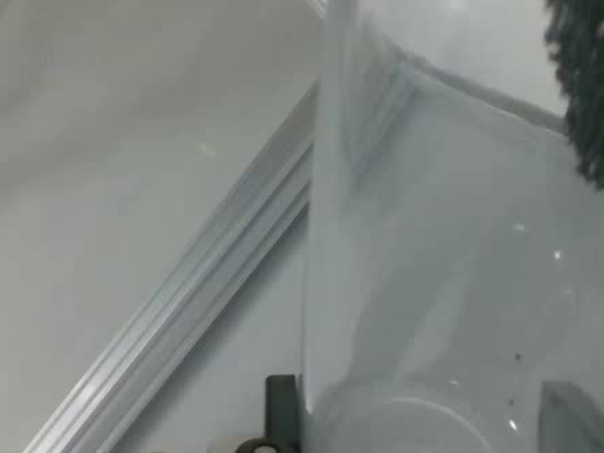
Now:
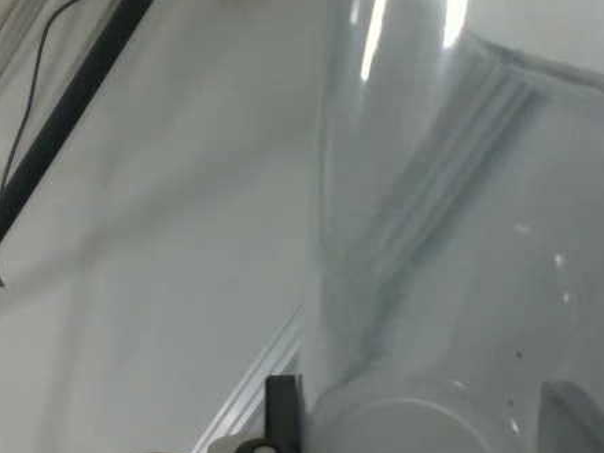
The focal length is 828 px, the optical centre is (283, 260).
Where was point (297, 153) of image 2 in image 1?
[165, 128]
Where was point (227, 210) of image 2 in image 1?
[88, 183]
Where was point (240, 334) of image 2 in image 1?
[95, 315]
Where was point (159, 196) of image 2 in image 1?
[15, 163]
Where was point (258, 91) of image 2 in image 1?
[128, 59]
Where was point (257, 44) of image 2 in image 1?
[129, 9]
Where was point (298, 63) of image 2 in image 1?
[172, 35]
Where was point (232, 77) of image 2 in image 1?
[101, 42]
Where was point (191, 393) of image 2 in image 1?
[38, 375]
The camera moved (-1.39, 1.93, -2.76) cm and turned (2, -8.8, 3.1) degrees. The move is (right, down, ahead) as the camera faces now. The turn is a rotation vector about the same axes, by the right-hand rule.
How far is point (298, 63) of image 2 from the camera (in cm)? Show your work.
Same point in image 1: (172, 35)
Lens distortion: small
Corrected for the turn = (172, 35) rotated by (-2, 8.8, -3.1) degrees = (289, 71)
Parallax in x = 289 - 298 = -9 px, too small to triangulate
Depth by eye ≈ 134.2 cm
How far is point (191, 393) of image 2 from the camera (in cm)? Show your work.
Same point in image 1: (38, 375)
Lens distortion: small
Corrected for the turn = (38, 375) rotated by (-2, 8.8, -3.1) degrees = (177, 410)
Parallax in y = 410 - 393 = 17 px
Pixels from centre = 410 - 260 = 150 px
Depth = (focal length * move down - pixels from centre * move ahead) / parallax = (828 * 1.93 - 150 * (-2.76)) / 17 = (1598.04 - (-414)) / 17 = 2012.04 / 17 = 118.4 cm
